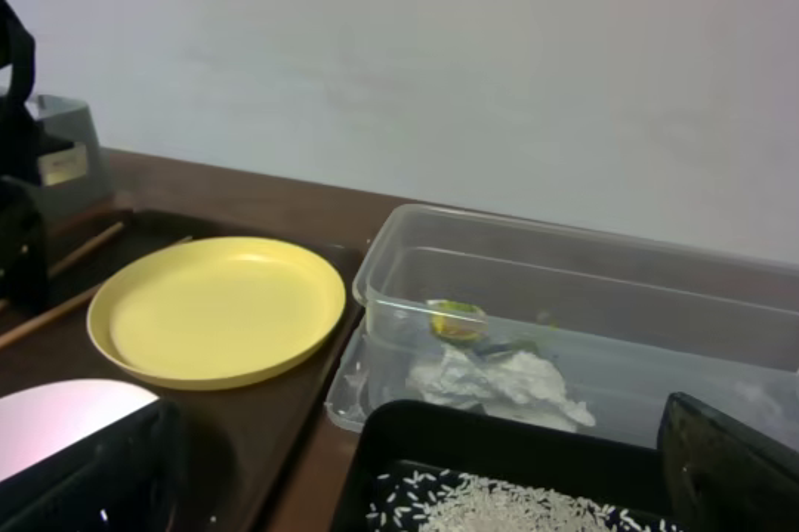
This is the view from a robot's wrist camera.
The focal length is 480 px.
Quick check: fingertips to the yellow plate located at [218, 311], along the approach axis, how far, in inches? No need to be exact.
10 in.
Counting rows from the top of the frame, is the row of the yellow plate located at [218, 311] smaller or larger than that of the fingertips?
Smaller.
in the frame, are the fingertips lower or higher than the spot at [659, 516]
Higher.
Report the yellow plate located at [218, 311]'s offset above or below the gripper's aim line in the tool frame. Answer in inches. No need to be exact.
Down by 5 in.
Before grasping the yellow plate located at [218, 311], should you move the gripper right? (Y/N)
N.
